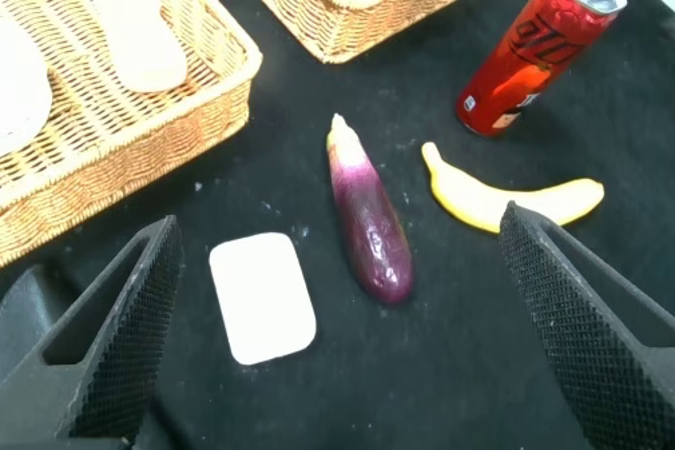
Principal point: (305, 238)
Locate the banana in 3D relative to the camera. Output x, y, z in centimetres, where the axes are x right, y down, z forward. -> (13.9, -3.3, 36.5)
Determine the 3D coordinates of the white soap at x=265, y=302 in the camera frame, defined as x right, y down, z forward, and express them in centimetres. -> (-2.7, 4.3, 29.3)
